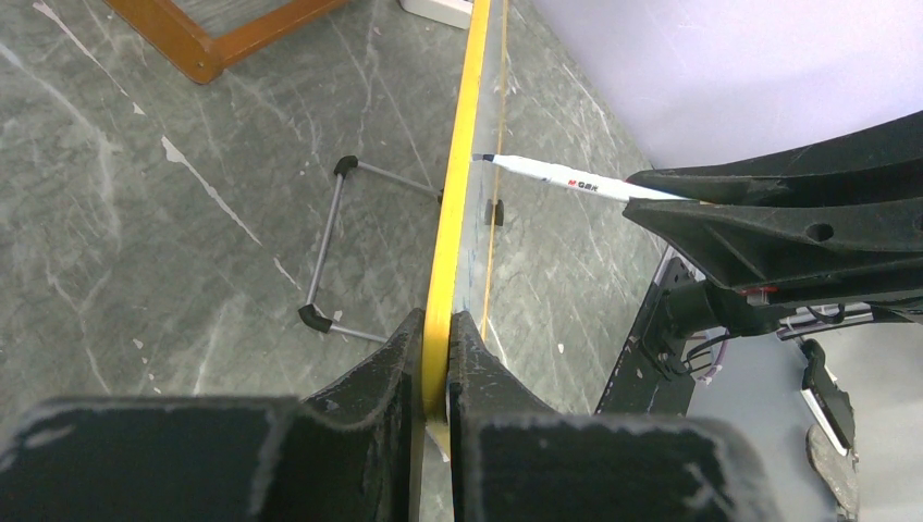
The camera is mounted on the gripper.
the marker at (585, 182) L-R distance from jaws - right 2.6 in
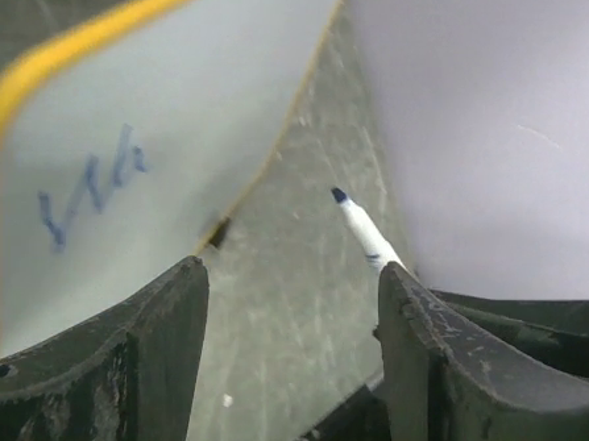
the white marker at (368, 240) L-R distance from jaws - right 0.9 in
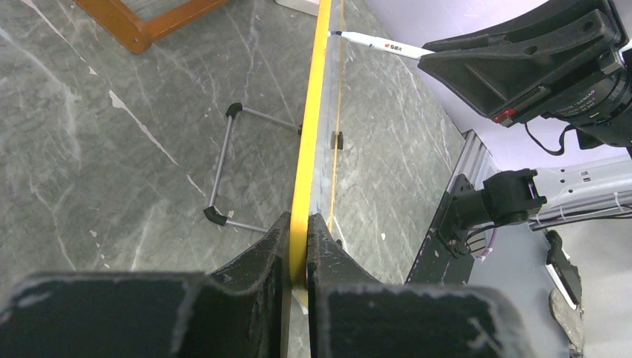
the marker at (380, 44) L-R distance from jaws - right 2.3 in
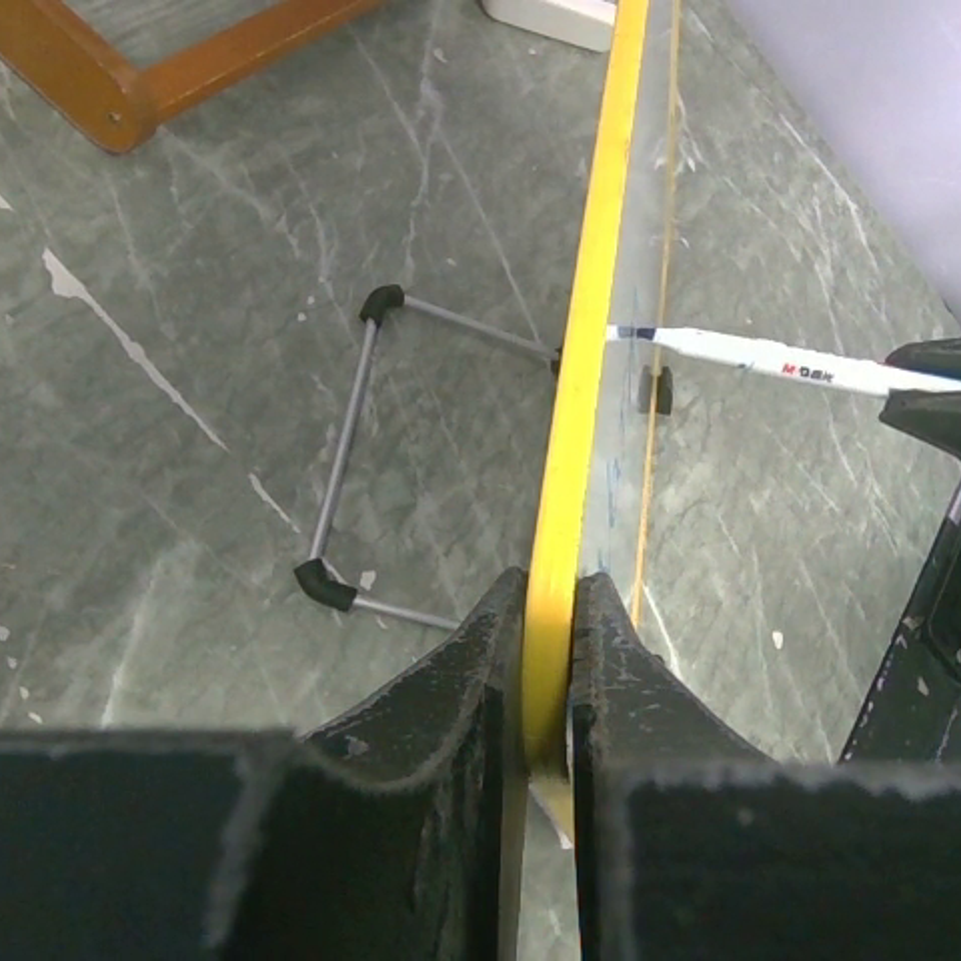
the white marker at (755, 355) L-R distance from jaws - right 2.0 in
